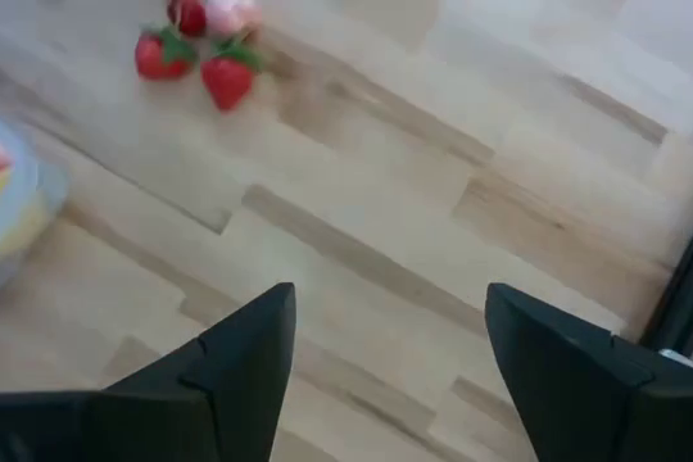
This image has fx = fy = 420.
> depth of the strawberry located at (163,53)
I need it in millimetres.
The depth is 263 mm.
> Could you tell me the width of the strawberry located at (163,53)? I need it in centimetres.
Best guess: 4 cm.
